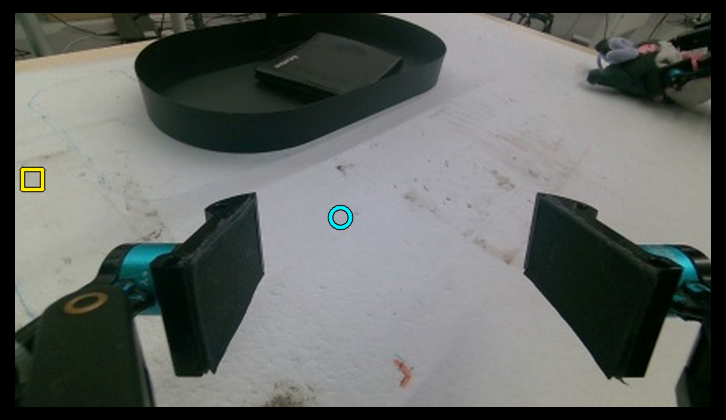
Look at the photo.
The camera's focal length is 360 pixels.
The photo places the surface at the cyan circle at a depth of 0.210 m.
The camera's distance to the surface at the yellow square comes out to 0.197 m.
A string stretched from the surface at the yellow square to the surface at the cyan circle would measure 0.173 m.
